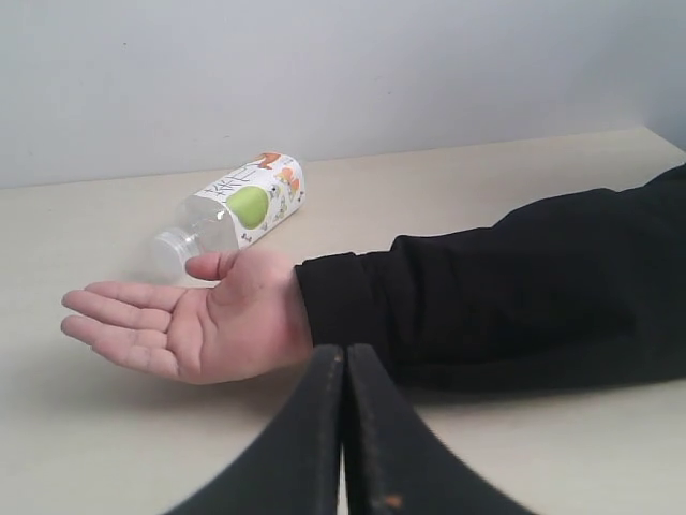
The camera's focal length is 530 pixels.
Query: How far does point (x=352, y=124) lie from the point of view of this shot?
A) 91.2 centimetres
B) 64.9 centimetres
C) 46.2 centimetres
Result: B
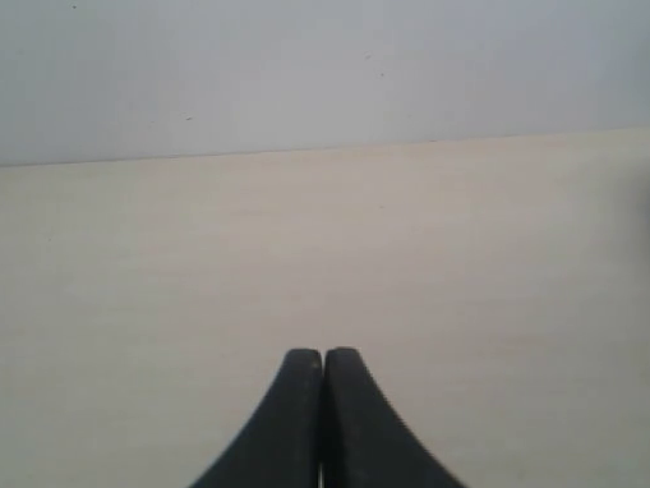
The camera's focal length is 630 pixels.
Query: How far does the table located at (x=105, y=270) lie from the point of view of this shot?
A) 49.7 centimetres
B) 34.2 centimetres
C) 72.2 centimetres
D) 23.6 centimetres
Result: A
